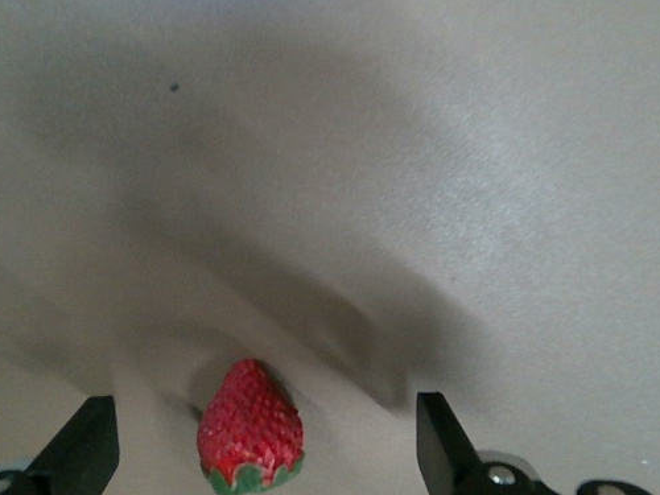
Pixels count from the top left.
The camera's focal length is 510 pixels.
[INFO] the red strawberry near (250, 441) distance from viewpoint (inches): 5.5
